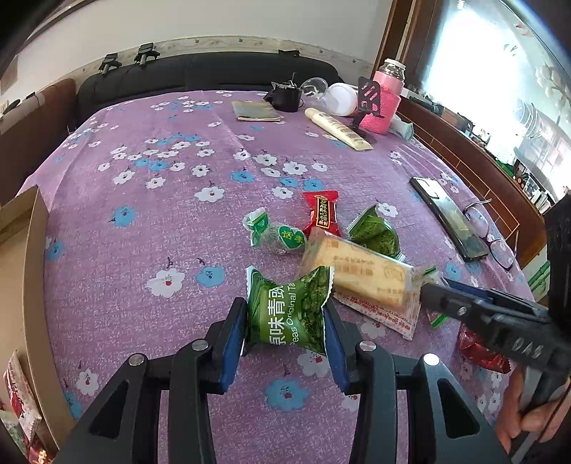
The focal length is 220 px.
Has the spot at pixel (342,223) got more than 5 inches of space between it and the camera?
Yes
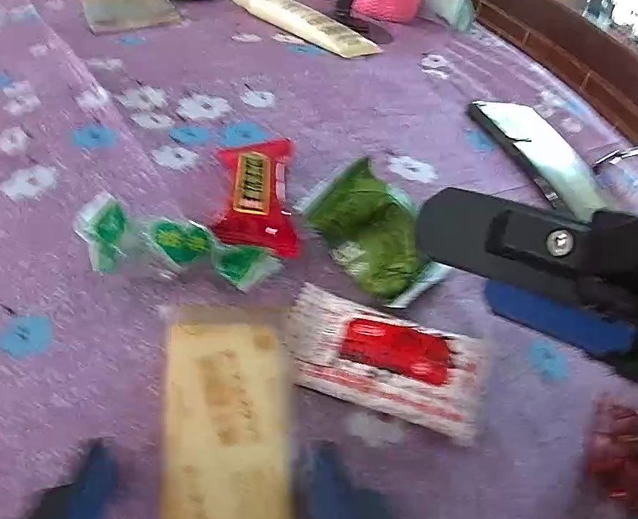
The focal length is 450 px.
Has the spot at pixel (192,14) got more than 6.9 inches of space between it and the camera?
Yes
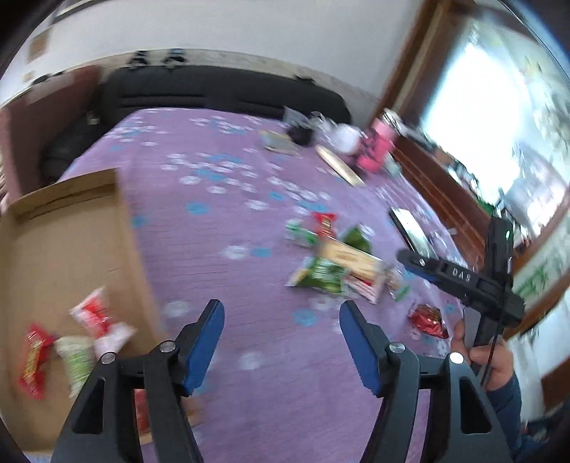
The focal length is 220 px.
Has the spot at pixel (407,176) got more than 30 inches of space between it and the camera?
Yes
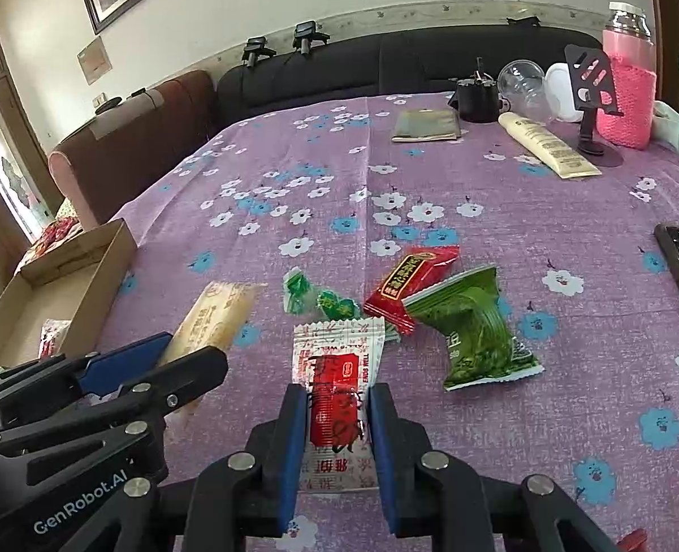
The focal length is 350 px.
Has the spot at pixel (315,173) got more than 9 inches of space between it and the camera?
Yes
